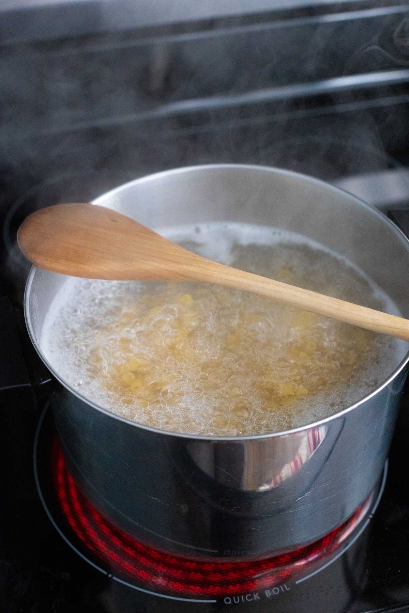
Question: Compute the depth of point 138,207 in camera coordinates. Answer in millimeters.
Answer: 632 millimetres

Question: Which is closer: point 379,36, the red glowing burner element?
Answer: the red glowing burner element

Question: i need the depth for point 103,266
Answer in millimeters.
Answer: 537 millimetres

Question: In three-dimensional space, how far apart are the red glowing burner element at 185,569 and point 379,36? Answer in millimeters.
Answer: 408 millimetres

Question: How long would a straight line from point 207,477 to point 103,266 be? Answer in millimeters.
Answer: 170 millimetres

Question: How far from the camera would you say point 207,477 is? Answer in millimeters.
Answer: 435 millimetres

